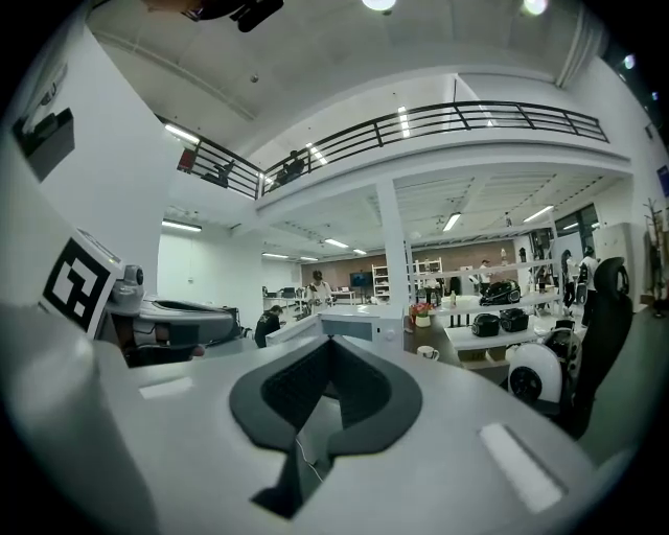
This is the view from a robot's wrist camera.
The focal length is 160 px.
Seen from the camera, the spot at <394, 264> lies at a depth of 1.64 m.
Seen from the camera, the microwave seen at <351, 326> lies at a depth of 0.77 m.
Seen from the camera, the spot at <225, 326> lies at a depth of 0.15 m.
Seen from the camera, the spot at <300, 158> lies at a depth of 2.72 m.
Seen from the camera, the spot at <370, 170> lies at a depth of 1.80 m.
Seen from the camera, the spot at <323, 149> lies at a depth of 2.37 m.
